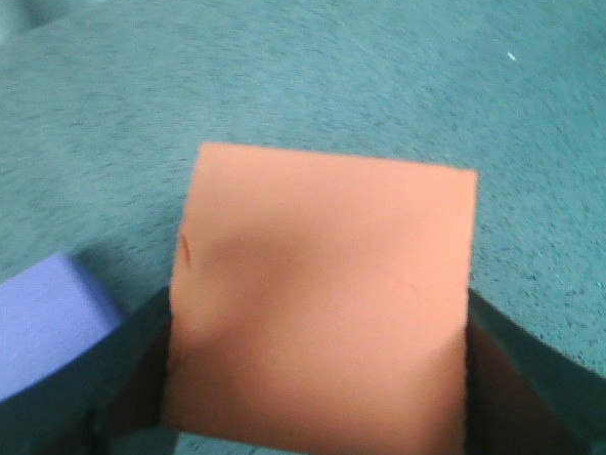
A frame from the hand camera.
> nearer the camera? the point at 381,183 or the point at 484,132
the point at 381,183
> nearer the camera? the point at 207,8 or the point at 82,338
the point at 82,338
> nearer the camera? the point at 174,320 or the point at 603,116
the point at 174,320
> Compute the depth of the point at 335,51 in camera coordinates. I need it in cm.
35.1 cm
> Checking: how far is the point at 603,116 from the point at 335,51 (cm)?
19.4 cm
